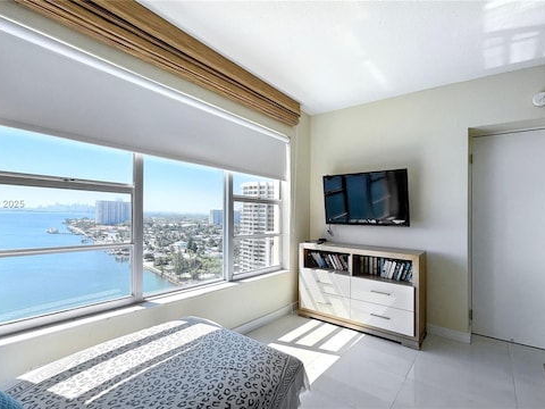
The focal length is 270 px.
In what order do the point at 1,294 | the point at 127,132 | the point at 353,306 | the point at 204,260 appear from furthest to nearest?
the point at 353,306
the point at 204,260
the point at 127,132
the point at 1,294

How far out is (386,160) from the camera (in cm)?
319

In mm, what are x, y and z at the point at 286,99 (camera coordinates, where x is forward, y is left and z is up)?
(3066, -132, 1196)

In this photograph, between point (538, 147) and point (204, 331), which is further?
point (538, 147)

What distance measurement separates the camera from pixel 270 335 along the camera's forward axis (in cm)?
265

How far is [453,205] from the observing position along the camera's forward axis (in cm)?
287

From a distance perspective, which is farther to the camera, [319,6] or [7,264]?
[319,6]

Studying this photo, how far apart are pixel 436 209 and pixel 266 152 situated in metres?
1.86

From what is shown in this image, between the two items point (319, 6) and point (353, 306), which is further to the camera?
point (353, 306)

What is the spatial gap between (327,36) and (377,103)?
4.78 ft

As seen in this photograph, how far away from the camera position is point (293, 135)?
11.0 feet

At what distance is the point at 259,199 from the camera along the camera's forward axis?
3023 millimetres

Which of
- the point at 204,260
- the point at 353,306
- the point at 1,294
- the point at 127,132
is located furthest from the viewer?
the point at 353,306

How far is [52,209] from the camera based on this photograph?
1453 mm

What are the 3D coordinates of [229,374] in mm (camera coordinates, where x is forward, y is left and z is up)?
(1158, 198, -751)

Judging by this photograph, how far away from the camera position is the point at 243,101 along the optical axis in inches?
100

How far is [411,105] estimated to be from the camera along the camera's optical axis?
307 centimetres

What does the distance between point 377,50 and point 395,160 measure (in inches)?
50.2

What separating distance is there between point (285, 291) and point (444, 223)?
5.96ft

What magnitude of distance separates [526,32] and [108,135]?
117 inches

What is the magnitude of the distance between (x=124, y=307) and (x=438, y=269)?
9.75 ft

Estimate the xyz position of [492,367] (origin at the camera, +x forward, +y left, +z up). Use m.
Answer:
(2.37, -1.73, -1.31)

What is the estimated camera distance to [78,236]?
1569mm
